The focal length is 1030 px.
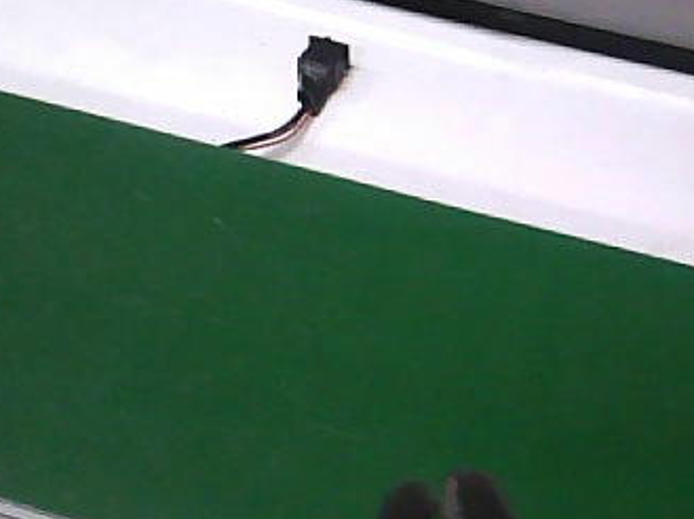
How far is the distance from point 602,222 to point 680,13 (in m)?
0.12

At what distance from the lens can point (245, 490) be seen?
304mm

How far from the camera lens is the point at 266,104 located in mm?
497

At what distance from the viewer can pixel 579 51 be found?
508 mm

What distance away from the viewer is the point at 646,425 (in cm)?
30.9

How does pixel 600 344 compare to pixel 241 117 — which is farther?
pixel 241 117

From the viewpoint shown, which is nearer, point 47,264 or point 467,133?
point 47,264

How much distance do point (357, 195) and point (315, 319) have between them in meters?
0.05

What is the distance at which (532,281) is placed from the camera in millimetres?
343

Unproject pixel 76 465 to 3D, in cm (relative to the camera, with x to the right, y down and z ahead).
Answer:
(-7.9, 6.0, 31.2)

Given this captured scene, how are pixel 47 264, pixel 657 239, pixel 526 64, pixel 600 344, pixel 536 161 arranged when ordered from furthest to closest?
pixel 526 64 > pixel 536 161 > pixel 657 239 > pixel 47 264 > pixel 600 344

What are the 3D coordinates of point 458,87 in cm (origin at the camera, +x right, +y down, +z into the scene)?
(5.4, -8.3, 49.7)

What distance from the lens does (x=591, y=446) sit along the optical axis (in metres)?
0.31

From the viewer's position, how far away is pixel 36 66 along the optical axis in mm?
521

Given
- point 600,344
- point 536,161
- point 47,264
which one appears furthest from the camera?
point 536,161

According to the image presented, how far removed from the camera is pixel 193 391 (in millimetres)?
326

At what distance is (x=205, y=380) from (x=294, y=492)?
4.8 cm

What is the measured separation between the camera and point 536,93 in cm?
49.1

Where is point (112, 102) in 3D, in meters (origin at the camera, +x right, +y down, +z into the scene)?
(-0.110, -0.074, 0.504)

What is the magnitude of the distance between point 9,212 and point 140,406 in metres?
0.10

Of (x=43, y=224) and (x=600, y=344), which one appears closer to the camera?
(x=600, y=344)

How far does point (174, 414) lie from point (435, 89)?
0.781 feet

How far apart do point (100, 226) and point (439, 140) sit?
17.4 cm
